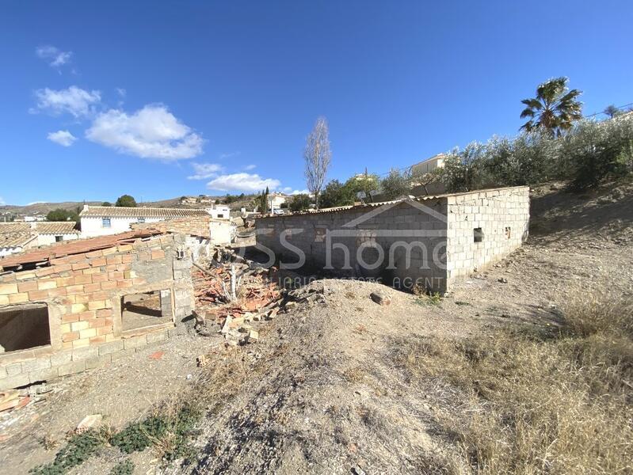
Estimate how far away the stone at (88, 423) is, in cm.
390.4
